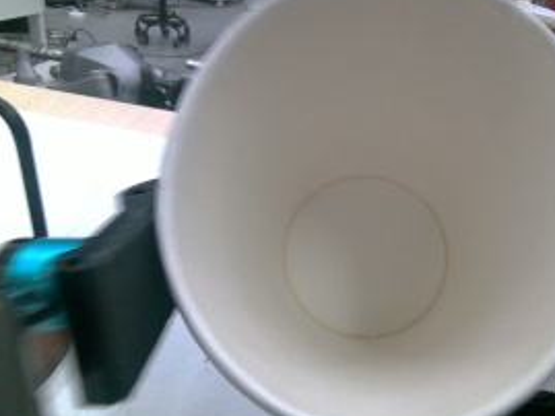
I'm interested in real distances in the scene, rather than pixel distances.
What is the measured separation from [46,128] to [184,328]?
0.308 meters

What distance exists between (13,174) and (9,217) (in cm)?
6.4

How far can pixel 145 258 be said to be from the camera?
80 mm

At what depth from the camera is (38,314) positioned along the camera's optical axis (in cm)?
6.8

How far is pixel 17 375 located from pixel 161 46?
3252 millimetres

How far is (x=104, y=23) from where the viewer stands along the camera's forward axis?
3.166 metres

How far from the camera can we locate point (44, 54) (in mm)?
2311

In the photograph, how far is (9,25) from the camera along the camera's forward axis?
8.182 feet

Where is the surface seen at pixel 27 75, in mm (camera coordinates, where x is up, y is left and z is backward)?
(581, 1078, -2039)

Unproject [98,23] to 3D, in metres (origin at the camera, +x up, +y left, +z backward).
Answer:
(1.260, 1.211, -3.137)

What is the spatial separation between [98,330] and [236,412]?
18.9 cm

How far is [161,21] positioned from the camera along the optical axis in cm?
316.8

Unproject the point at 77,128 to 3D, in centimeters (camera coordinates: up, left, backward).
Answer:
(8.3, 20.6, -48.5)

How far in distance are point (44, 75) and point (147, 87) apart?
505 mm

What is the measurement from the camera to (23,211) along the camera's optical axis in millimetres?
360

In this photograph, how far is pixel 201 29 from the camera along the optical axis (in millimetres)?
3457

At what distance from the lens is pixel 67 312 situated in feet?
0.230

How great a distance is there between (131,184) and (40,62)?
7.233ft
